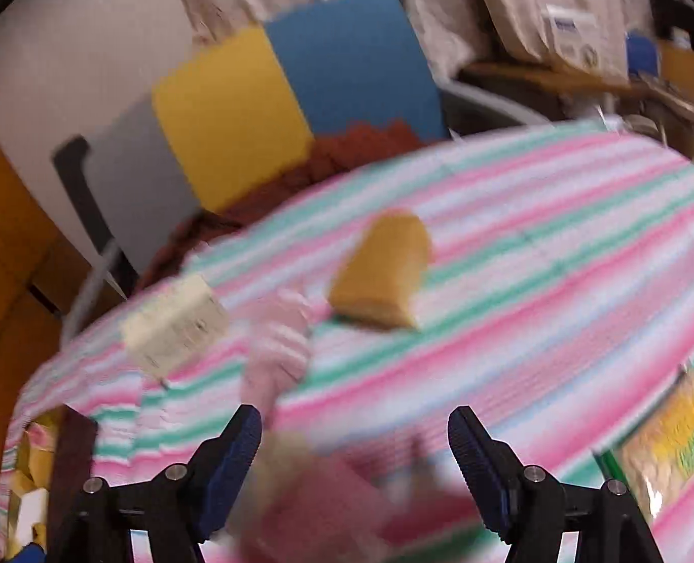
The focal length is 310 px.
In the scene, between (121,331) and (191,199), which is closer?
(121,331)

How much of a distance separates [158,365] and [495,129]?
0.715 meters

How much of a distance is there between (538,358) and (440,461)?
0.087 meters

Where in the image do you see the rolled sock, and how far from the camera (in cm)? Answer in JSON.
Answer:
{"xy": [281, 457], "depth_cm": 16.2}

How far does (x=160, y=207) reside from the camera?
827 millimetres

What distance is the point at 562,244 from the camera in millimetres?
214

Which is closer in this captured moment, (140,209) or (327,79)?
(327,79)

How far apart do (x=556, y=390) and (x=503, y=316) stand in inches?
2.48

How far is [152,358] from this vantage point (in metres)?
0.217

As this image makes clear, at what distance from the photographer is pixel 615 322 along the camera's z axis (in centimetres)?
15.2

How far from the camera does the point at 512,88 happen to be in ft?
2.157

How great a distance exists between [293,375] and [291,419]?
35 mm

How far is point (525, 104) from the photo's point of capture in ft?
2.099

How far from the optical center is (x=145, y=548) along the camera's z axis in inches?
5.05

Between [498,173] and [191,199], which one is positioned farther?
[191,199]

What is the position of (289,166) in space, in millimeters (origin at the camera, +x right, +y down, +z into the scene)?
(-148, -302, 762)

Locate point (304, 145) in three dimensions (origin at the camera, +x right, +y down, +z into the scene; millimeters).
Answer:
(-113, -373, 784)

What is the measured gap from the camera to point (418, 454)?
14.5 centimetres
